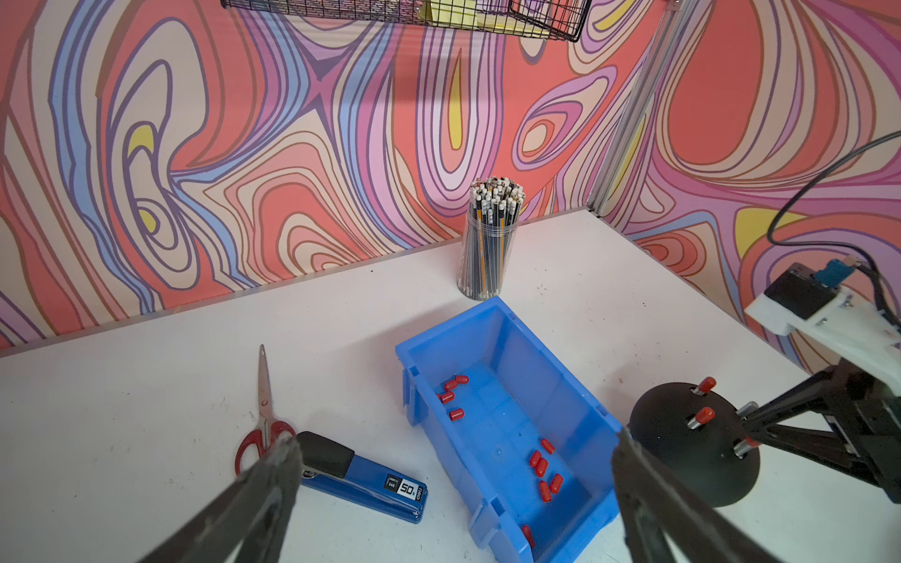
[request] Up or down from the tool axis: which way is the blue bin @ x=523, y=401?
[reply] Down
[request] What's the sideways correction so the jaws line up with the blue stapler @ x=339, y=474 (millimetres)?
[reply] Left by 111 millimetres
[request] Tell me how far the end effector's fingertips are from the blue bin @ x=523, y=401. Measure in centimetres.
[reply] 36.0 centimetres
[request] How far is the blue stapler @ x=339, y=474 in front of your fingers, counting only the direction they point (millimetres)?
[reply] 132 millimetres
